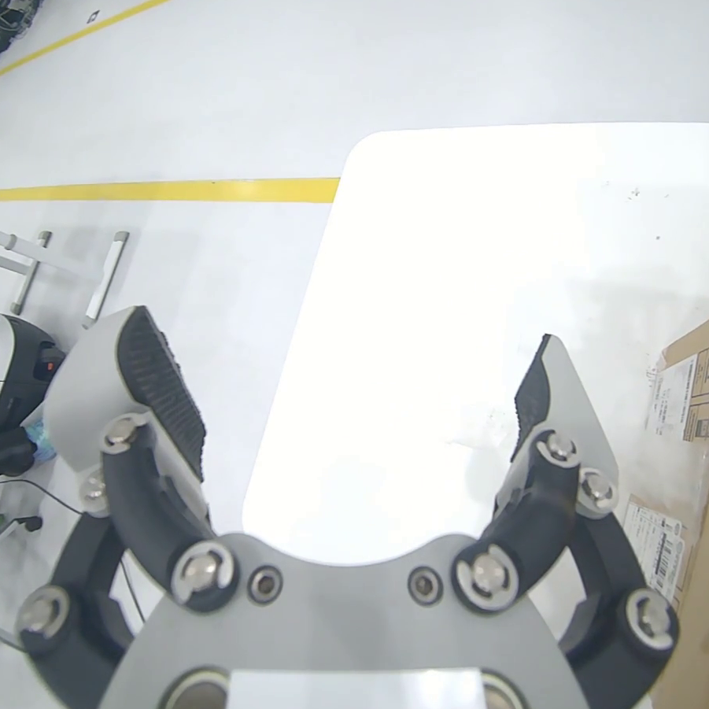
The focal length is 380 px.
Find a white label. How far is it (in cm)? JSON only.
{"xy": [672, 389], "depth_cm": 30.3}
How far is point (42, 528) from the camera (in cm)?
142.8
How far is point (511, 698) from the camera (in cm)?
4.8
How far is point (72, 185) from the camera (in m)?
2.077
